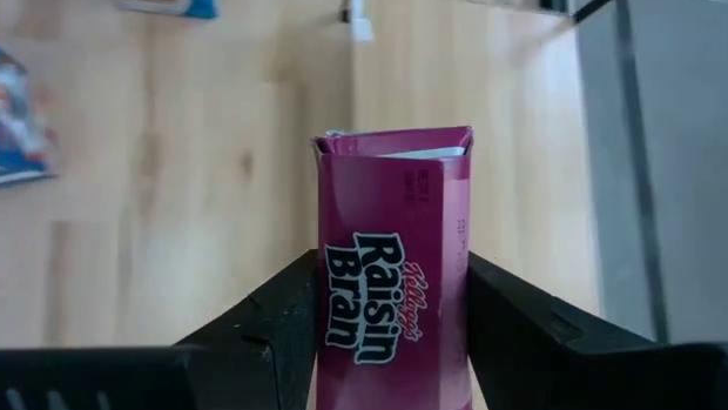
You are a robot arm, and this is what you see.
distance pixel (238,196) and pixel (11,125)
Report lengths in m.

0.134 m

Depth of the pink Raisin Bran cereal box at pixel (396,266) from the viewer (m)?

0.082 m

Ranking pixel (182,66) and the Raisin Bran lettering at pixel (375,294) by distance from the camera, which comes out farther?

pixel (182,66)

